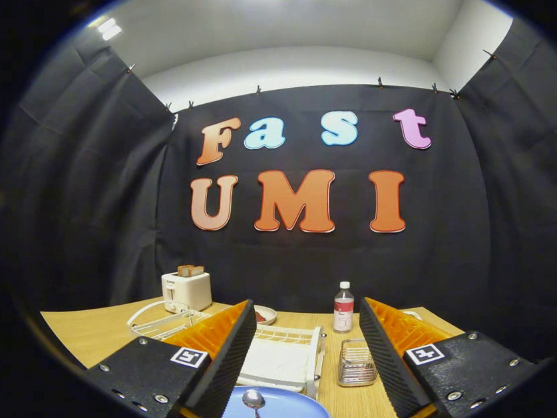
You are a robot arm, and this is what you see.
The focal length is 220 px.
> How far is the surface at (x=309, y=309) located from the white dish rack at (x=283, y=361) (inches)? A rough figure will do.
18 in
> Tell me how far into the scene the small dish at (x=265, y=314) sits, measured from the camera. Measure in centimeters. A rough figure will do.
70 cm
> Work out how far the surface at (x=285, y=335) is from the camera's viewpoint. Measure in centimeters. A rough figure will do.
52 cm
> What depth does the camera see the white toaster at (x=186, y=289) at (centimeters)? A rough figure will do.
63 cm
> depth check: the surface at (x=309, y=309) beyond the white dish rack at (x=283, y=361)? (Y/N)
Y
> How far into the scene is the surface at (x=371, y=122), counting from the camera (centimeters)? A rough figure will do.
95 cm
